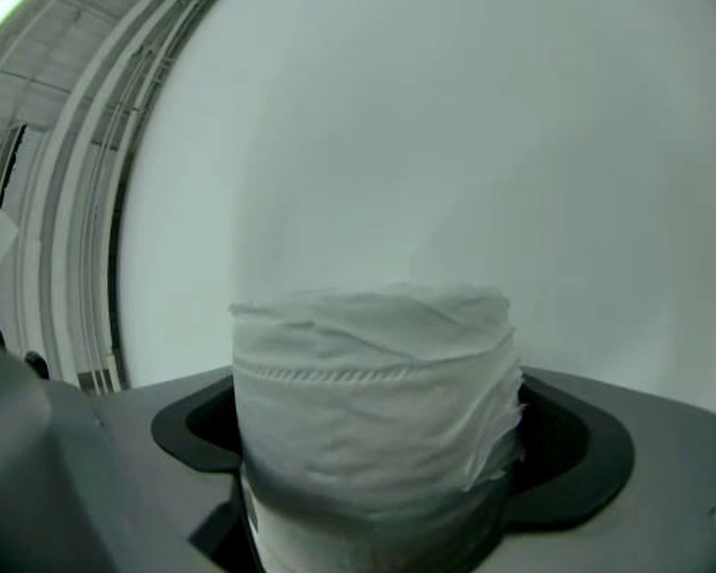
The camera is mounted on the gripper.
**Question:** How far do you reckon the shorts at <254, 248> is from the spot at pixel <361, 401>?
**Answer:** I can't spot any shorts.

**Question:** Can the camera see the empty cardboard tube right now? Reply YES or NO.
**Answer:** NO.

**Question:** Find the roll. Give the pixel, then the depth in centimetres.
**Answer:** <375, 411>, 6.6 centimeters

